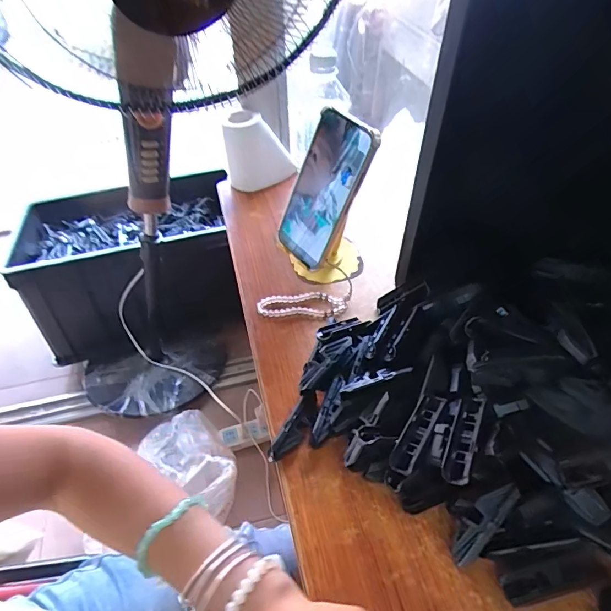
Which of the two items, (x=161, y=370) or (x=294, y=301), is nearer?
(x=294, y=301)

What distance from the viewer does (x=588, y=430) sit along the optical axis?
0.323 meters

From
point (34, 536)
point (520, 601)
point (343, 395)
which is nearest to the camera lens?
point (520, 601)

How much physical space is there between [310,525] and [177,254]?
81.2 centimetres

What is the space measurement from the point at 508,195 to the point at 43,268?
36.14 inches

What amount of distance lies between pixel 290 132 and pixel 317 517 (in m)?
0.592

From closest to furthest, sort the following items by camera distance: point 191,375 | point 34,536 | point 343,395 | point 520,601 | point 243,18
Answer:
point 520,601
point 343,395
point 243,18
point 34,536
point 191,375

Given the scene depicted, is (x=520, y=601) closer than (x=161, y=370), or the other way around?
(x=520, y=601)

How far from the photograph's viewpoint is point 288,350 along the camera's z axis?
1.491ft

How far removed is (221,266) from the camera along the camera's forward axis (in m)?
1.077

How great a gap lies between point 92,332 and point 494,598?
3.548 feet

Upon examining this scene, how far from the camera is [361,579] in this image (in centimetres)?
31.4

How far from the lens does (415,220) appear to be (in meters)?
0.431

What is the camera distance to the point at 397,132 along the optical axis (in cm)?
94.0

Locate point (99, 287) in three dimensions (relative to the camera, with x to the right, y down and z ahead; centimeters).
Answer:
(-49.3, -4.4, 101.1)

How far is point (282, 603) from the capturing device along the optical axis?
271 mm

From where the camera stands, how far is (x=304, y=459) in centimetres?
37.7

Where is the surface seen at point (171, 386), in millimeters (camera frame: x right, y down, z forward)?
(-332, 201, 1044)

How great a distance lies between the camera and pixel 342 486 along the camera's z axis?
0.360 metres

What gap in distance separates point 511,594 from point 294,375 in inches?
9.66

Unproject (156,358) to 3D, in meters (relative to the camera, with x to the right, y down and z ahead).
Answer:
(-0.406, 0.143, 1.152)

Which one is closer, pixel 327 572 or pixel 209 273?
pixel 327 572

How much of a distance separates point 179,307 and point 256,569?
37.01 inches
